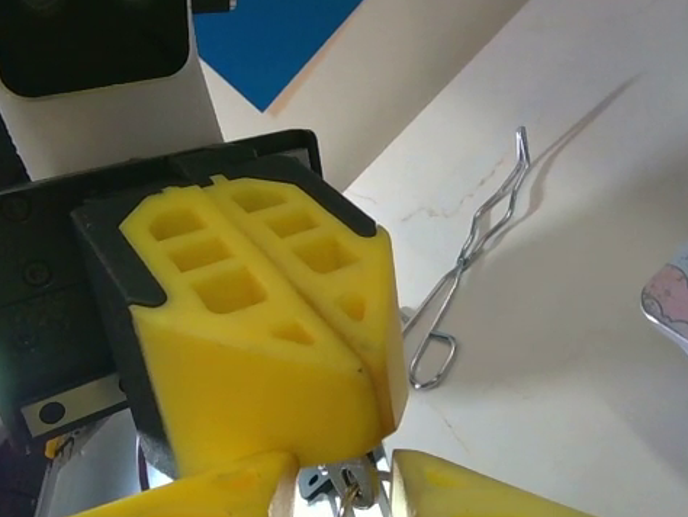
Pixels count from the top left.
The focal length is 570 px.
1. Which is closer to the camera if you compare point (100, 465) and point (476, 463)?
Point (476, 463) is nearer the lens.
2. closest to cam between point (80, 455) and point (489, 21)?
Point (489, 21) sits closer.
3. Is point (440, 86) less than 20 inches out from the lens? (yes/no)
No
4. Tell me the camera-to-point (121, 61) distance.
5.0 inches, roughly.
